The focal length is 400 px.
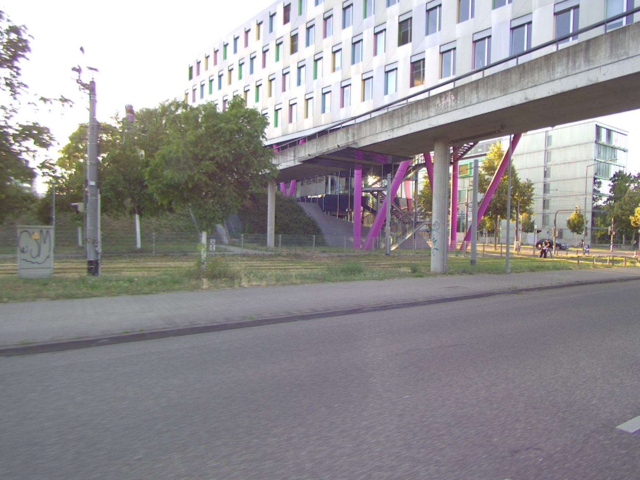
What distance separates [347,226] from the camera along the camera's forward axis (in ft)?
148

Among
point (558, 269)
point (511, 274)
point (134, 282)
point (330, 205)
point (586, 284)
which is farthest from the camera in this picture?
point (330, 205)

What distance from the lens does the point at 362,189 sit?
43.2 metres

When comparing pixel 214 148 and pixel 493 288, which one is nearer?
pixel 214 148

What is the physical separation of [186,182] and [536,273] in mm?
15643

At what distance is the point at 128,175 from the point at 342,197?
2486 cm

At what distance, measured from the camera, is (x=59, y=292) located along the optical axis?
8.42 metres

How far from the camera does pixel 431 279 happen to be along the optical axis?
14.2 meters

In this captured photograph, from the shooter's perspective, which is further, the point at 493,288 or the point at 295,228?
the point at 295,228

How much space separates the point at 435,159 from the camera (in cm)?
1801

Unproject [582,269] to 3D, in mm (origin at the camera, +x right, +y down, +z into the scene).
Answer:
(14011, 1525, 21107)

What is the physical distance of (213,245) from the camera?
26.9 metres

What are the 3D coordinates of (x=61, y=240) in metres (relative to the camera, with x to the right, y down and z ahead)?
(-18.21, 0.03, 27.84)

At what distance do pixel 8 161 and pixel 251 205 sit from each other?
3145cm

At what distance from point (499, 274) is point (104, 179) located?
20.8m

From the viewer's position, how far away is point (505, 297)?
11.0m

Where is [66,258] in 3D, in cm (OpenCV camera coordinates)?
(-1232, 86, 1918)

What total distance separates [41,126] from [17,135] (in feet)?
3.27

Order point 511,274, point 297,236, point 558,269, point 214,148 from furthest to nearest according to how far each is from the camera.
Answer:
point 297,236 → point 558,269 → point 511,274 → point 214,148

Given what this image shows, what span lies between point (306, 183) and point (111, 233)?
23.9 meters

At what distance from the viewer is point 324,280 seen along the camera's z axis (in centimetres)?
1241

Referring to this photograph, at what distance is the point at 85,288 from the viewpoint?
355 inches

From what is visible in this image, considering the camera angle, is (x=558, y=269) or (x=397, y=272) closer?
(x=397, y=272)
